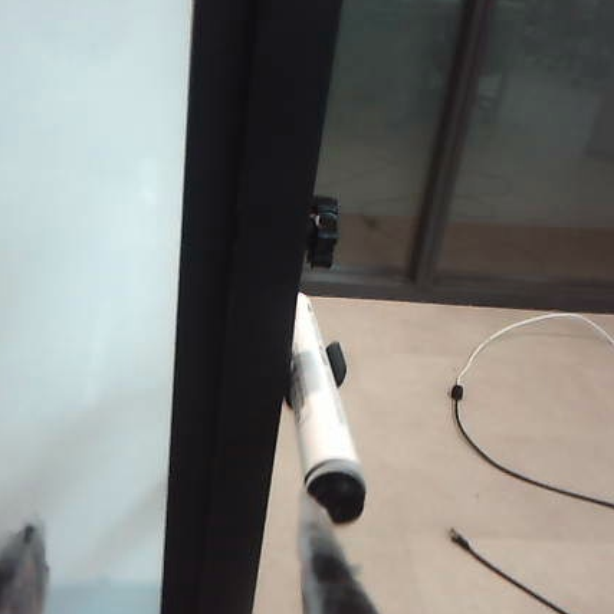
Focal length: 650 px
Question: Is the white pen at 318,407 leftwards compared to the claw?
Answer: No

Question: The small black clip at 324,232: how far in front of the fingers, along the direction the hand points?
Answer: Approximately 10.9 cm

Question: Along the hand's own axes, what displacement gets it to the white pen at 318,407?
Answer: 3.2 cm right, 4.8 cm down, 8.1 cm forward

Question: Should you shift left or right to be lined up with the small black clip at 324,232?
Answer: Right

